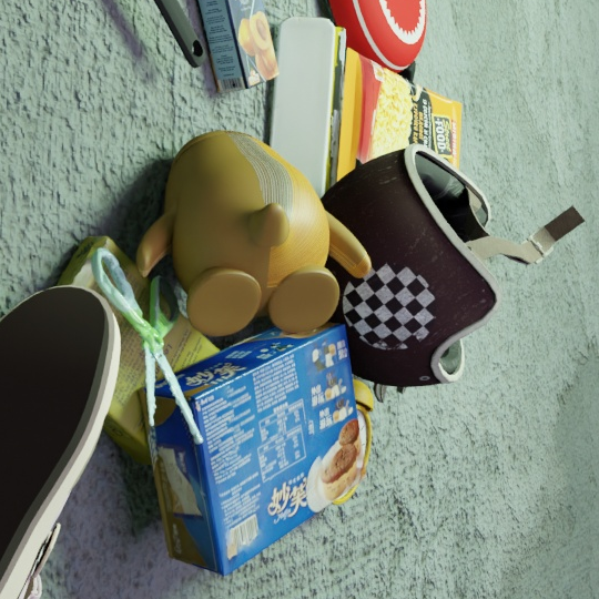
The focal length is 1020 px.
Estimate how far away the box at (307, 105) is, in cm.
111.4
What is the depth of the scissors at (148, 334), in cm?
79.0
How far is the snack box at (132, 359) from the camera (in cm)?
85.4
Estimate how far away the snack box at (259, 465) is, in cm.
89.4
